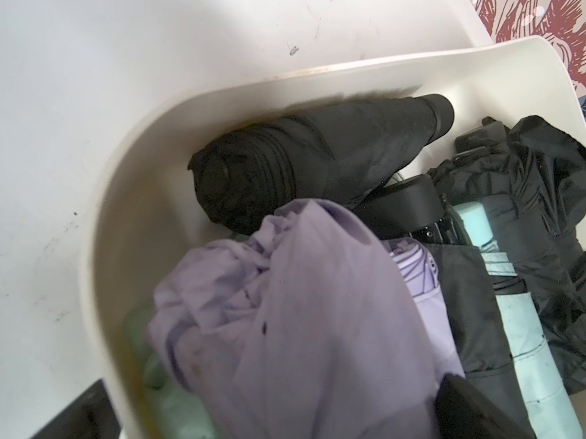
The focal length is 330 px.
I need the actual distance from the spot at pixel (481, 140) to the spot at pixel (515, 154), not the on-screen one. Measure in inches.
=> 1.1 in
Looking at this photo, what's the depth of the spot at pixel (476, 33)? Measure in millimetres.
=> 372 mm
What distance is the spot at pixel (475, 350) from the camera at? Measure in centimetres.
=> 17.6 cm
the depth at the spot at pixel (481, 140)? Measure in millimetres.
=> 256 mm
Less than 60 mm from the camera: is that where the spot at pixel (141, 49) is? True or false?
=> false
